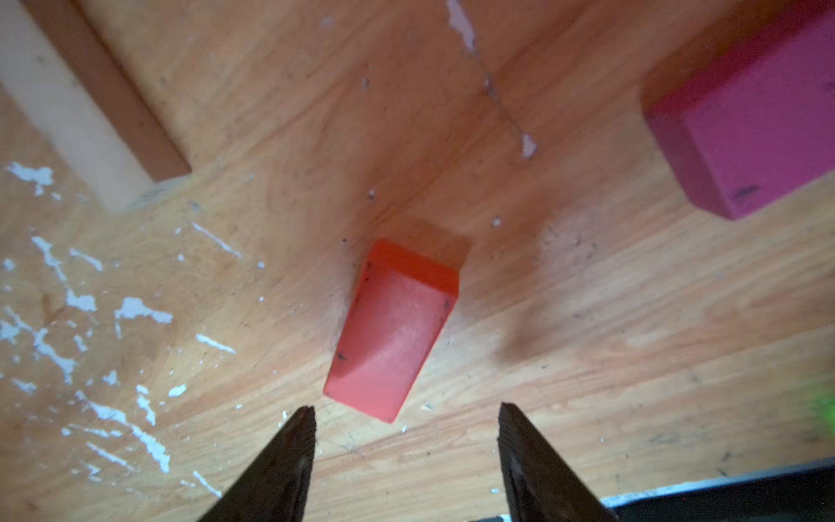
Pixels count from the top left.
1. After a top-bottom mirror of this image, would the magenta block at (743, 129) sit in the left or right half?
Right.
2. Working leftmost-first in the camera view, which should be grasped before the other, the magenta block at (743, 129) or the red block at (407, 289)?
The red block.
